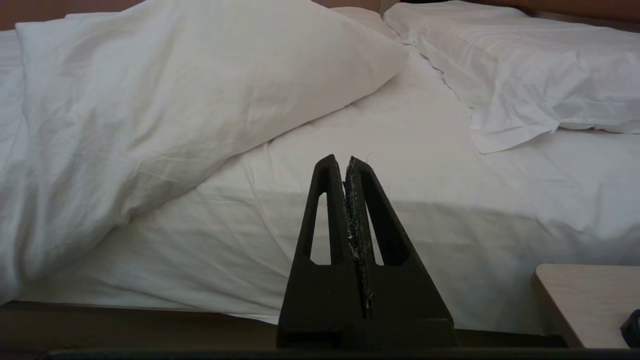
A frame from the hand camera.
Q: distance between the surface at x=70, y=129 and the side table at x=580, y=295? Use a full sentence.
The estimated distance from the side table at x=580, y=295 to the surface at x=70, y=129 is 591 millimeters.

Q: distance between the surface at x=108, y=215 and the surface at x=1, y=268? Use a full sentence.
The estimated distance from the surface at x=1, y=268 to the surface at x=108, y=215 is 147 millimeters.

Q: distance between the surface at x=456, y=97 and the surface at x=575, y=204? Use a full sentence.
The estimated distance from the surface at x=575, y=204 to the surface at x=456, y=97 is 314 millimeters.

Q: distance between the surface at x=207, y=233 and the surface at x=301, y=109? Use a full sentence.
The estimated distance from the surface at x=301, y=109 to the surface at x=207, y=233 is 228 millimeters.

